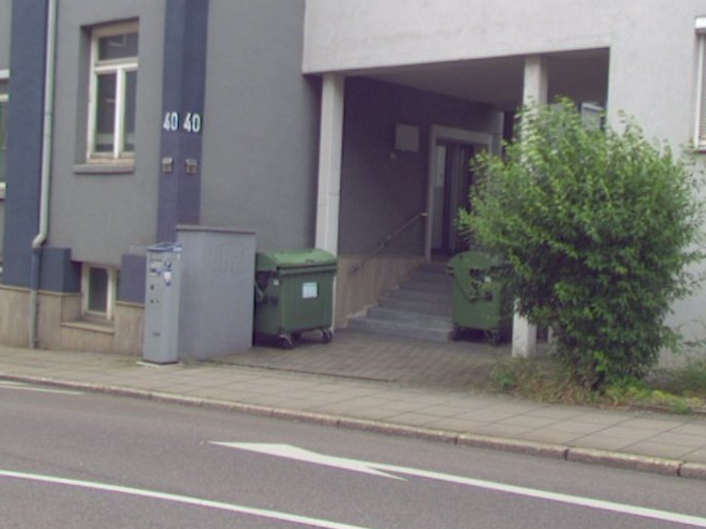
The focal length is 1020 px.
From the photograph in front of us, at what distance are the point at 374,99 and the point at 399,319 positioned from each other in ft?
12.9

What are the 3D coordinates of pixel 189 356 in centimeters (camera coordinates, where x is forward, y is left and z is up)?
(1472, 237, -129)

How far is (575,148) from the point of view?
431 inches

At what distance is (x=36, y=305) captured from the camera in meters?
17.1

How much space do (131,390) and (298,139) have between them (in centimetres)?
608

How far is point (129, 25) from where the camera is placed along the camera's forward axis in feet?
53.3

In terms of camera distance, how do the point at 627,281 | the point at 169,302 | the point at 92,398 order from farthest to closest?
1. the point at 169,302
2. the point at 92,398
3. the point at 627,281

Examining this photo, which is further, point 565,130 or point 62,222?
point 62,222

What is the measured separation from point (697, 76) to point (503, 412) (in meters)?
5.22

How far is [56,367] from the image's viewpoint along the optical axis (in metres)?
14.9

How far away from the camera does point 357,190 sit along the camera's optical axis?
18.2 metres

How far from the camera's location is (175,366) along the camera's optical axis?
1438 centimetres

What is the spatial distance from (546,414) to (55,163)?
1034cm

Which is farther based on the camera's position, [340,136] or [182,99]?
[340,136]

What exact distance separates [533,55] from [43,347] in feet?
30.3

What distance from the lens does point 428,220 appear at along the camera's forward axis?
65.1ft

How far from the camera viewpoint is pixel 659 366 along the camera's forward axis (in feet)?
35.8

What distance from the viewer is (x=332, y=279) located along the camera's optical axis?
15.8 meters

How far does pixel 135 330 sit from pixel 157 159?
2.54m

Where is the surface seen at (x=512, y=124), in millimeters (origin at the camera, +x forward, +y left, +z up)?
(21174, -3289, 2831)

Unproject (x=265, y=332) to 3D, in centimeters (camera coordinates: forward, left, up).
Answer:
(1541, 133, -99)

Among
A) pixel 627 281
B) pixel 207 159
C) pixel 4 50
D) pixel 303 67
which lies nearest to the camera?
pixel 627 281

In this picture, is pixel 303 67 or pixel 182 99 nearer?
pixel 182 99
